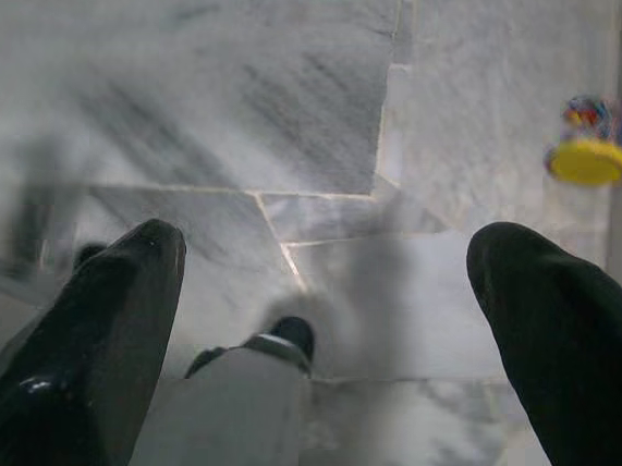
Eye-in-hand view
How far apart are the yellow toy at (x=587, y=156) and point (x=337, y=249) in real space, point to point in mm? 336mm
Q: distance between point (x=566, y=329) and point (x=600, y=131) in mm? 666mm
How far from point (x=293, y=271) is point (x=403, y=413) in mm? 245mm
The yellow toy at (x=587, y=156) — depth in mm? 552mm
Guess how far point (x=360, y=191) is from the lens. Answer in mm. 639mm
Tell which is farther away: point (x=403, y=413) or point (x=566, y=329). point (x=403, y=413)
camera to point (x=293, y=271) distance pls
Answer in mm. 637mm
